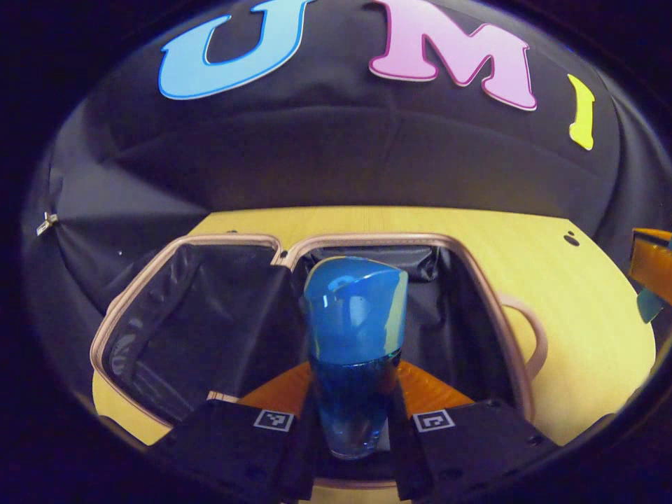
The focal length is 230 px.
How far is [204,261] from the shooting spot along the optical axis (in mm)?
316

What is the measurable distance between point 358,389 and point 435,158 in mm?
448

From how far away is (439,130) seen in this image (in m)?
0.33

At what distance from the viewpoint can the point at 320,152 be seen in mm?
384

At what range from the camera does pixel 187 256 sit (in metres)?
0.32

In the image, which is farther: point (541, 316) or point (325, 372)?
point (541, 316)

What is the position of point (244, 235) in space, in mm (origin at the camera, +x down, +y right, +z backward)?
(-30, -144, -331)

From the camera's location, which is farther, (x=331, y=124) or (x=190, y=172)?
(x=190, y=172)

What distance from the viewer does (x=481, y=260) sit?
0.35 meters

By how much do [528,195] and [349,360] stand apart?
0.63 metres

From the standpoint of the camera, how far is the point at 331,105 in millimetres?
301

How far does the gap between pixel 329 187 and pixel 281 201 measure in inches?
4.83

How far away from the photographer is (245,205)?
0.52 metres

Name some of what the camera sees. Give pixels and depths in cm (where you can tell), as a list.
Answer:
- blue bottle (355, 350): 9.2 cm
- open suitcase (118, 315)

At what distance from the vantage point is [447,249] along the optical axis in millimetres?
282

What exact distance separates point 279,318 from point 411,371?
5.84 inches

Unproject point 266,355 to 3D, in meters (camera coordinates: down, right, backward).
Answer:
(0.105, -0.065, -0.177)

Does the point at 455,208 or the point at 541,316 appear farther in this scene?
the point at 455,208
